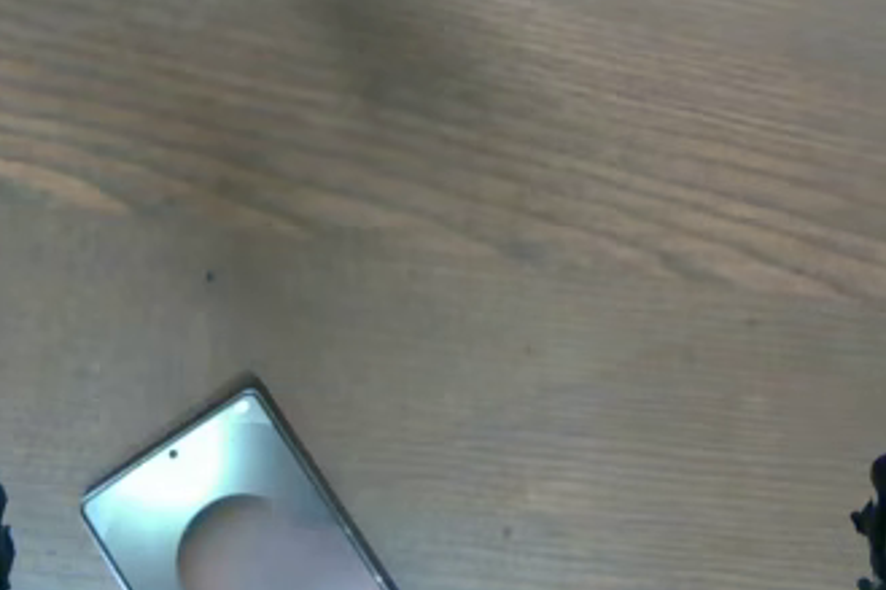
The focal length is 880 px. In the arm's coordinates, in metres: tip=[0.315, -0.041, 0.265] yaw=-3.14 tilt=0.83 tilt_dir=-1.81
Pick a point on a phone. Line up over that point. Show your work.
Phone: pixel (257, 583)
Going straight down, the gripper lands at: (271, 504)
Gap right in the picture ~ -0.002 m
Gap up in the picture ~ -0.029 m
Picture right, in the arm's axes = (cos(yaw), sin(yaw)) = (cos(-3.14), sin(-3.14)) = (-1.000, -0.002)
Picture up, in the arm's axes = (-sin(yaw), cos(yaw)) = (0.002, -1.000)
Move = gap right * picture right + gap up * picture up = -0.002 * (-1.000, -0.002) + (-0.029) * (0.002, -1.000) = (0.002, 0.029) m
Goal = tip + move = (0.315, -0.041) + (0.002, 0.029) = (0.317, -0.012) m
Length of the move = sqrt(0.002**2 + 0.029**2) = 0.029 m
Lined up already (within 0.02 m)? 0.029 >= 0.02, so no
